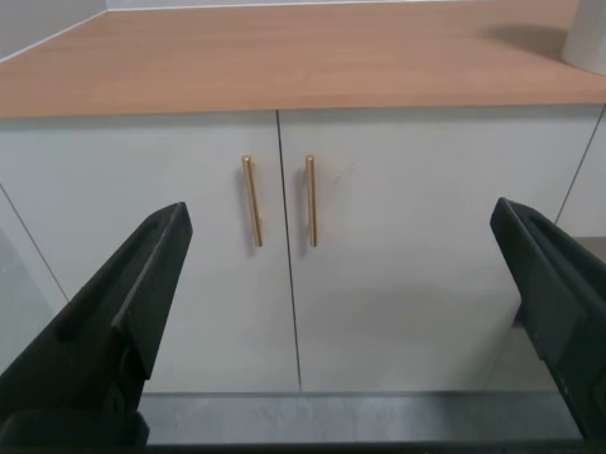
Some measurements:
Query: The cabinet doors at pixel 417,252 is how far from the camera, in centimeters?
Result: 64cm
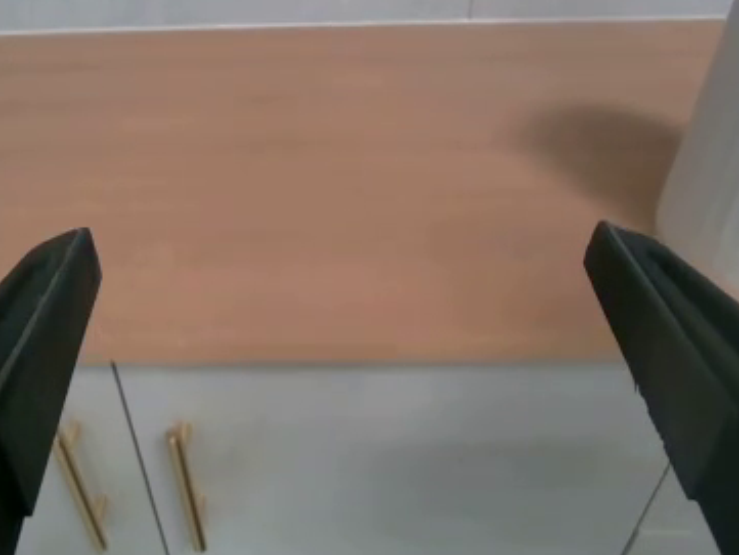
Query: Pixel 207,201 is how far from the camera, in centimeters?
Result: 51cm
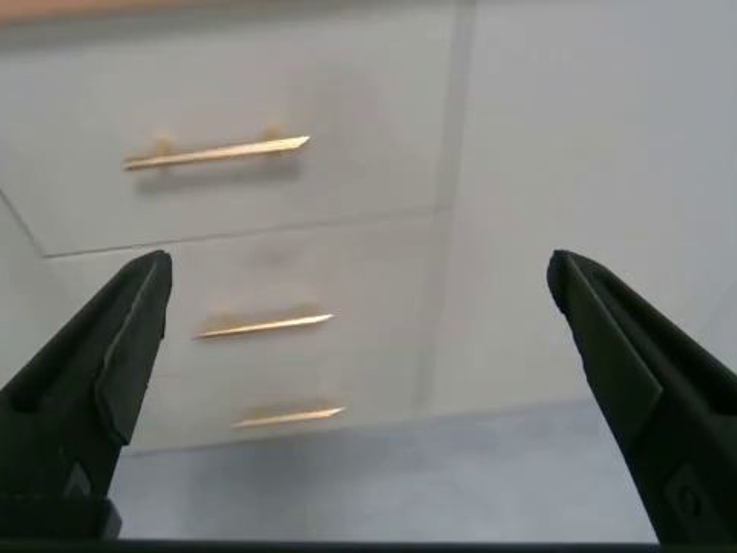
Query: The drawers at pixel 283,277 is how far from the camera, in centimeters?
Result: 53cm
